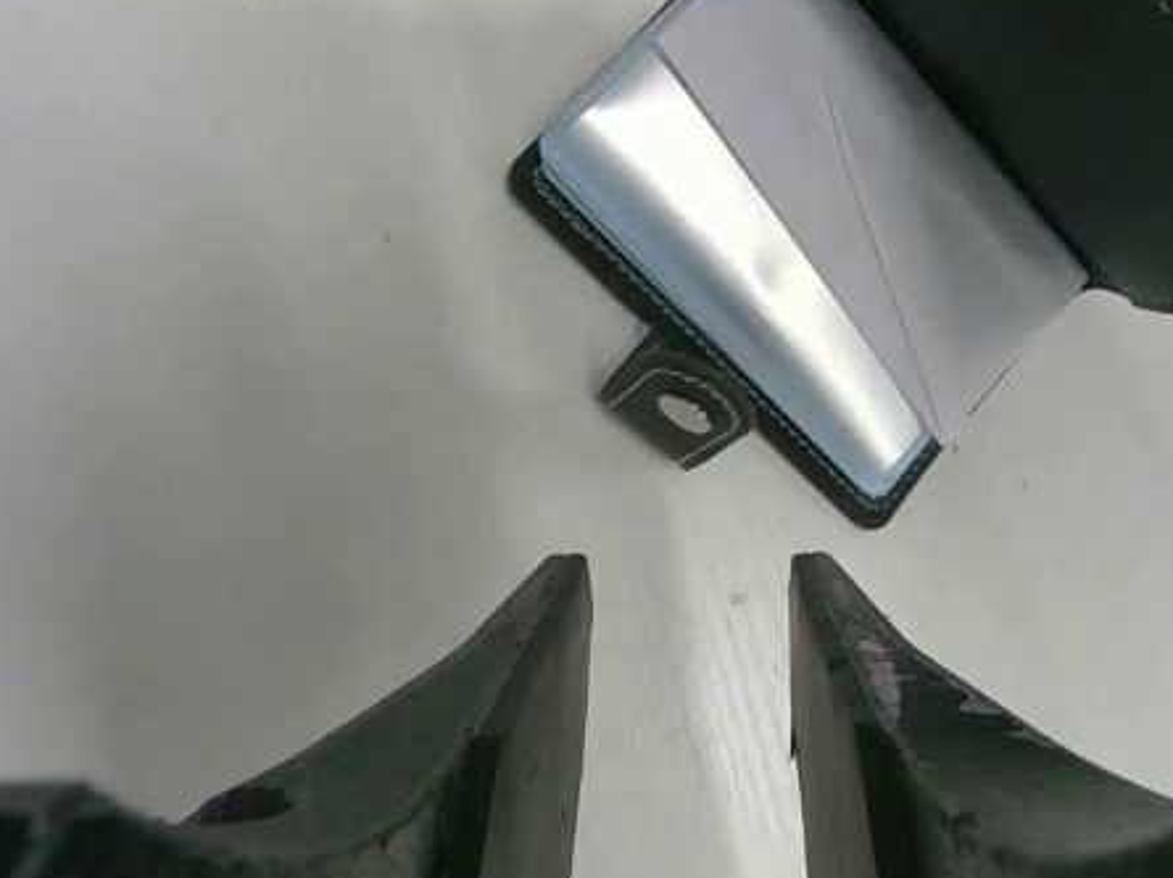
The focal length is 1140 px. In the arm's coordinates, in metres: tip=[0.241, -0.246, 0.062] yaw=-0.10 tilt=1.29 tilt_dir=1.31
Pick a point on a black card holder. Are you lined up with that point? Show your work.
Black card holder: at (1047, 61)
Going straight down, the gripper lands at: (531, 648)
Offset right in the image ≈ 0.054 m
Offset up in the image ≈ 0.086 m
Image right, in the arm's axes = (cos(yaw), sin(yaw)) = (cos(-0.10), sin(-0.10)) = (0.995, -0.100)
Image up, in the arm's axes = (-sin(yaw), cos(yaw)) = (0.100, 0.995)
Move = offset right × image right + offset up × image up = 0.054 × (0.995, -0.100) + 0.086 × (0.100, 0.995) = (0.062, 0.080) m
Goal = tip + move = (0.241, -0.246) + (0.062, 0.080) = (0.303, -0.166) m
Length of the move = √(0.062² + 0.080²) = 0.101 m
Lined up (within 0.02 m)? 0.101 ≥ 0.02, so no
